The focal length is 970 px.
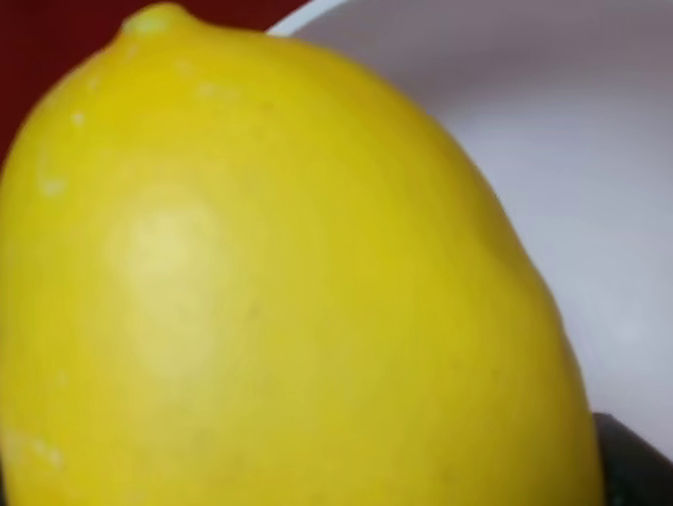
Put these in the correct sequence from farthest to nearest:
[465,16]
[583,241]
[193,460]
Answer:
1. [583,241]
2. [465,16]
3. [193,460]

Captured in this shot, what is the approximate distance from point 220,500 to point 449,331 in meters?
0.02

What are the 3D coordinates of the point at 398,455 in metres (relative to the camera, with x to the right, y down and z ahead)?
(0.005, 0.016, 0.078)

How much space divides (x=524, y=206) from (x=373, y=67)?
0.07 metres

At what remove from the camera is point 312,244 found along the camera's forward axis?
0.08 meters

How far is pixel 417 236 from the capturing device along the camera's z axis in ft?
0.27

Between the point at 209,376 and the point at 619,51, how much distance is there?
0.15 metres

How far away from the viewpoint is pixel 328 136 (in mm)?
83

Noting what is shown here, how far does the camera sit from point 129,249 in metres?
0.08

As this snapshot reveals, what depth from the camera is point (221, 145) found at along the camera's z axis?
3.14 inches

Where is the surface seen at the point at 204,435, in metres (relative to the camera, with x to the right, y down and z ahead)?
(-0.010, 0.014, 0.075)

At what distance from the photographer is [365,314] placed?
0.258ft

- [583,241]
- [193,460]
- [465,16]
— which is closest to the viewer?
[193,460]

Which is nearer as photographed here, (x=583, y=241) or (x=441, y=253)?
(x=441, y=253)

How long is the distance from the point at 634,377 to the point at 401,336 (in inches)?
6.93

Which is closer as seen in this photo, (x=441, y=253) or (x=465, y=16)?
(x=441, y=253)

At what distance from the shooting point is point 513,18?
193 mm

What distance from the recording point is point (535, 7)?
18.9 centimetres

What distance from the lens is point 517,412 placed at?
0.08 metres

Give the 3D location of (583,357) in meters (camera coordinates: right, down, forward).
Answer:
(0.062, 0.026, 0.250)

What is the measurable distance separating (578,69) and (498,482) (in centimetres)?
14.8
